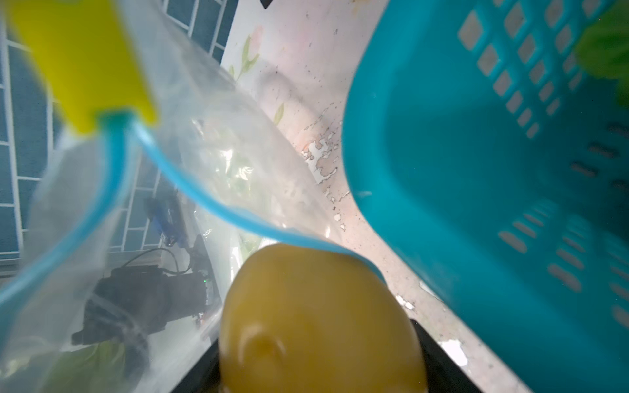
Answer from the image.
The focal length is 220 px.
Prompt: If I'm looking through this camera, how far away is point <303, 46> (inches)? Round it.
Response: 10 in.

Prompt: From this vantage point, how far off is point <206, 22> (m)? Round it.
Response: 0.42 m.

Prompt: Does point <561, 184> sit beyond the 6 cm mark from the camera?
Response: Yes.

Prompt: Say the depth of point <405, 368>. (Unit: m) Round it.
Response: 0.06 m.

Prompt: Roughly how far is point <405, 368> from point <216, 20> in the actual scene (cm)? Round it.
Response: 56 cm.

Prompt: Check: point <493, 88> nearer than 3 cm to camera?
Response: No.

